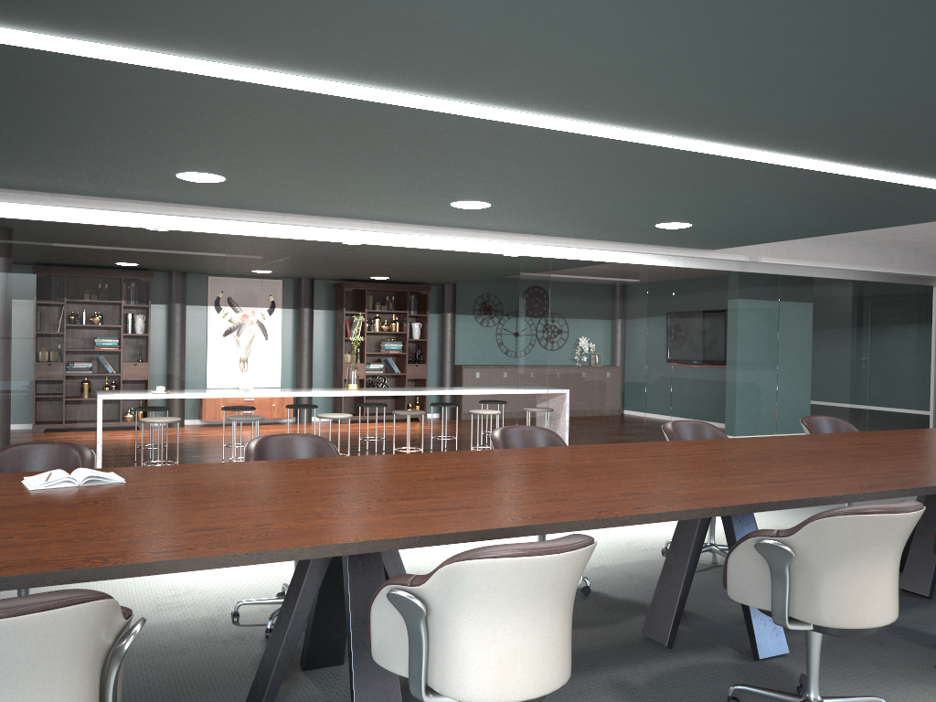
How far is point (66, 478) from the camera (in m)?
2.659
